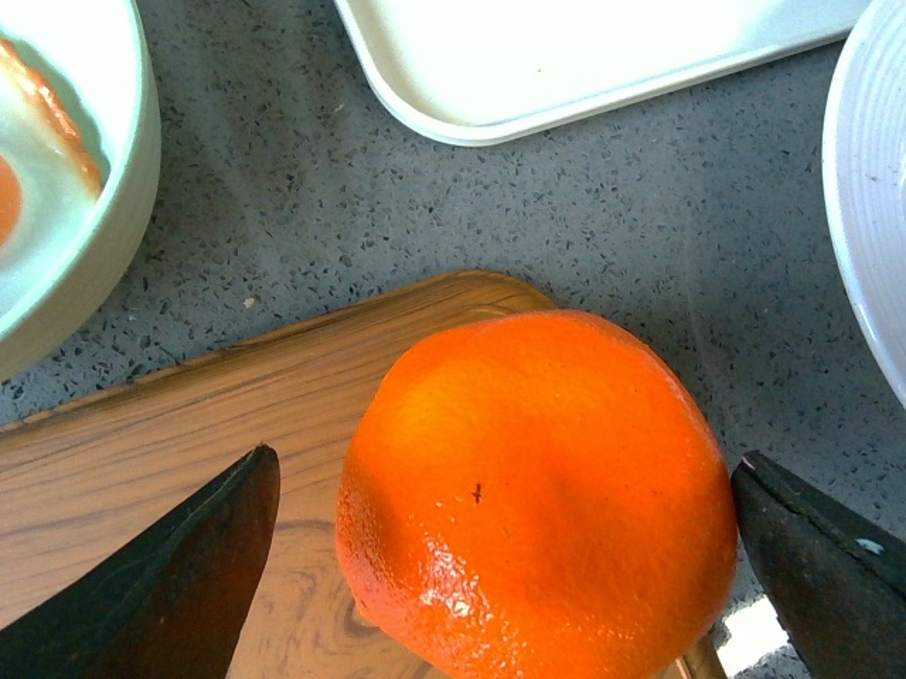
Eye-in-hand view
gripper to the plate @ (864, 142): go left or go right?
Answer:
right
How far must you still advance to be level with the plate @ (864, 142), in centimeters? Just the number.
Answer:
9.3
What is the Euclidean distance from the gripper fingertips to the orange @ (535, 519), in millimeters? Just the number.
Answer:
18
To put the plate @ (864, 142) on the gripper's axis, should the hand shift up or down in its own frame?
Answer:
up
